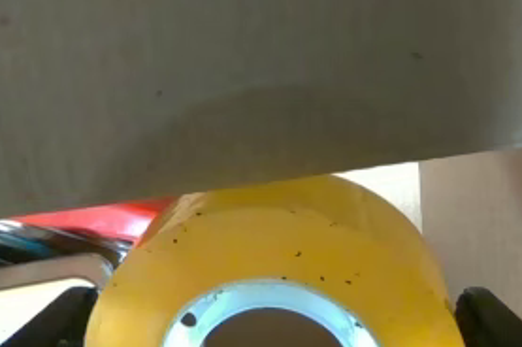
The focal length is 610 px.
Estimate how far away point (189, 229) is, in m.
0.076
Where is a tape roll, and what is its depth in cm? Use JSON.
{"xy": [298, 247], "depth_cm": 7.5}
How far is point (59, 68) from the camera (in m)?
0.077
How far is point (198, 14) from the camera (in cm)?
7.6
